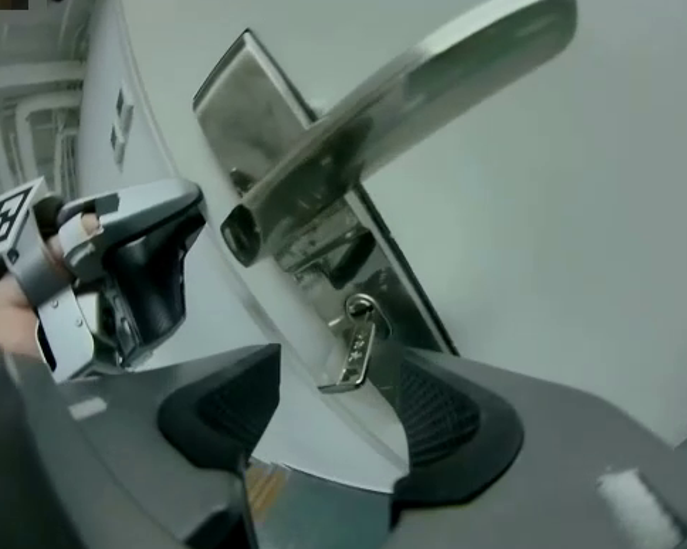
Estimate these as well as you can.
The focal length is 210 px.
**Measure how far the point at (x=166, y=206) and the point at (x=202, y=102) are from each other. [cm]**
8.3

**Measure how far the point at (x=148, y=206) and the point at (x=165, y=84) are from each other. [cm]**
13.9

**Measure how far the point at (x=193, y=236) and the point at (x=176, y=142) are from each other. [cm]**
9.0

**Compute the depth of the point at (x=165, y=84) in camera coordinates. [cm]**
11.8

**how much deeper in the frame is the point at (x=193, y=236) than the point at (x=202, y=102)
[cm]**
5.1

**Find the distance between the point at (x=166, y=206) and the camera. [cm]**
12.0

**Who's farther from the camera here, the point at (x=176, y=142) or the point at (x=148, y=206)?**
point at (x=176, y=142)

**What's the distance to the point at (x=198, y=95) from the camera position? [cm]**
11.1

